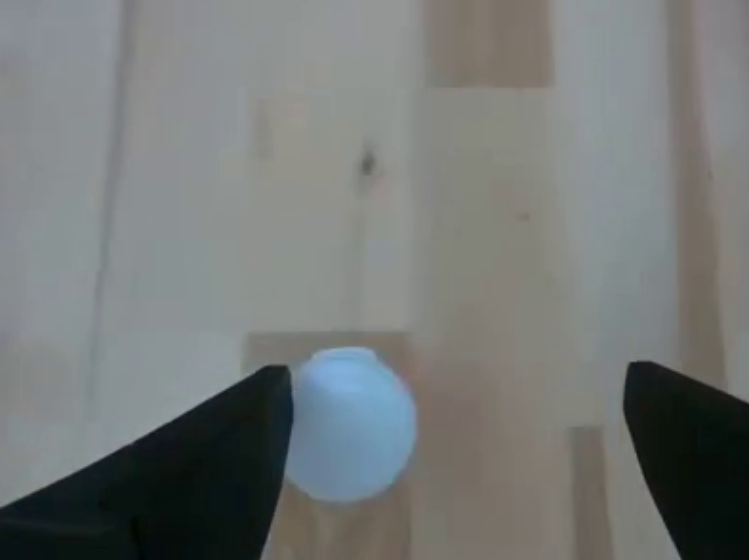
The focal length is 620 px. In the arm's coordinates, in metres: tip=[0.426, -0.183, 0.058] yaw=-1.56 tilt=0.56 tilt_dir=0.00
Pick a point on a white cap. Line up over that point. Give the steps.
White cap: at (357, 418)
Spot straight below the gripper: (434, 401)
Gap right in the image: about -0.018 m
Gap up in the image: about -0.004 m
Image right, in the arm's axes = (cos(yaw), sin(yaw)) = (cos(-1.56), sin(-1.56)) = (0.011, -1.000)
Image up, in the arm's axes = (-sin(yaw), cos(yaw)) = (1.000, 0.011)
Move = gap right * image right + gap up * image up = -0.018 * (0.011, -1.000) + (-0.004) * (1.000, 0.011) = (-0.004, 0.018) m
Goal = tip + move = (0.426, -0.183) + (-0.004, 0.018) = (0.422, -0.165) m
Distance to move = sqrt((-0.004)^2 + 0.018^2) = 0.018 m
Lined up to begin with (within 0.02 m)? 0.018 < 0.02, so yes
